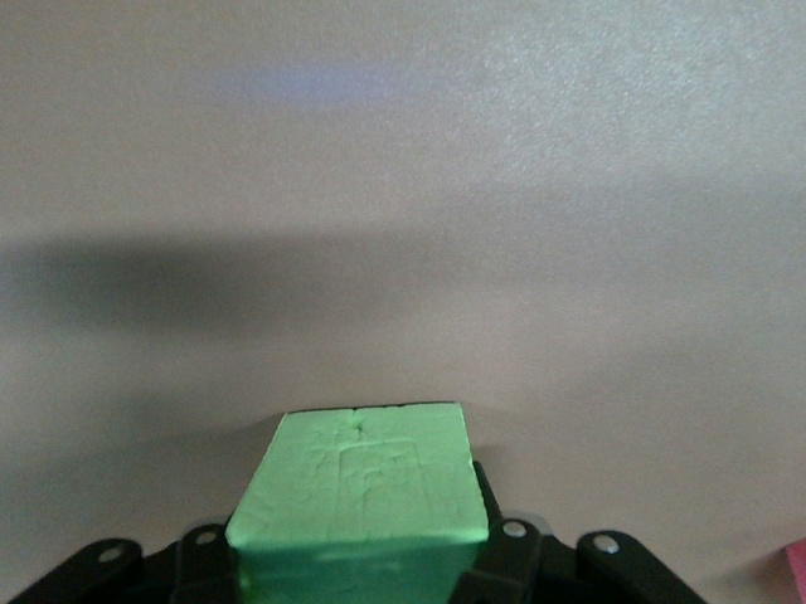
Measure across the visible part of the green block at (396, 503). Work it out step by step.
Physical span: about 5.8 cm
Opposite edges: (239, 503), (482, 503)
Span in the image = 482 - 239 = 243 px
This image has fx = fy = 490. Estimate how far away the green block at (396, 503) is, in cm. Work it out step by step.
Depth = focal length * physical span / span in the image = 490 * 5.8 / 243 = 11.7 cm
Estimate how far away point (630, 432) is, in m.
0.17
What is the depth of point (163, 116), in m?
0.14
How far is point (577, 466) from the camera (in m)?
0.17
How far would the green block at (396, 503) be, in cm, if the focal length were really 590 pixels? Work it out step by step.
Depth = focal length * physical span / span in the image = 590 * 5.8 / 243 = 14.1 cm
